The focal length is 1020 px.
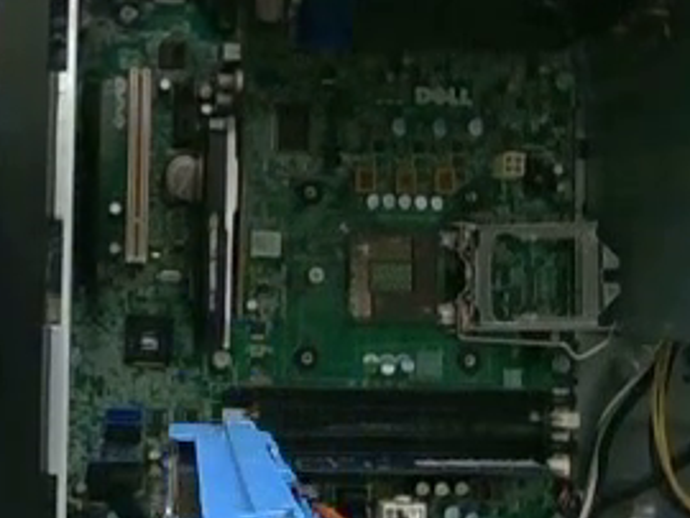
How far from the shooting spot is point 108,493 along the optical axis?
1.405 ft

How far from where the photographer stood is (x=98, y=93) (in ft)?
1.449

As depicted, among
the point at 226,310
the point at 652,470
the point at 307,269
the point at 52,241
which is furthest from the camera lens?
the point at 652,470

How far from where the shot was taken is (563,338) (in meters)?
0.478

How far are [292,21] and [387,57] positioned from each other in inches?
1.86

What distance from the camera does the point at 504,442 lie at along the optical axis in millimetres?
471

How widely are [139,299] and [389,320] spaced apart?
11.3cm

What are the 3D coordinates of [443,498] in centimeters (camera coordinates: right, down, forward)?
(4.3, 10.7, 46.4)

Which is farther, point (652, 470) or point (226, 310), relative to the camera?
point (652, 470)

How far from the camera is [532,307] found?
0.476 m

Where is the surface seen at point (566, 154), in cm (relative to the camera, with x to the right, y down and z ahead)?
(10.0, -4.8, 48.9)

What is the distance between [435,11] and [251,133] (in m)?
0.114

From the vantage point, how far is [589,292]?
0.464 m

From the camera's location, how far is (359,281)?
465 millimetres

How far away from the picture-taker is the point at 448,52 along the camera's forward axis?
47.8 cm

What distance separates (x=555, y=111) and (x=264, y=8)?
0.146m

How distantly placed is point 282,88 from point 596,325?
173mm

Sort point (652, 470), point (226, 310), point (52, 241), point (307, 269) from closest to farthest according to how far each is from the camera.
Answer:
point (52, 241) < point (226, 310) < point (307, 269) < point (652, 470)

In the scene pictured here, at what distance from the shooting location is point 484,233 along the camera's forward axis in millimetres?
470

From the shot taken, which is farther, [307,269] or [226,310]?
[307,269]

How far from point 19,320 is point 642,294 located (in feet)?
0.881

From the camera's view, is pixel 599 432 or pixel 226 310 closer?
pixel 226 310

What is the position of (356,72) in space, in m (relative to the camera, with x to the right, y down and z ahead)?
(0.004, -0.085, 0.470)
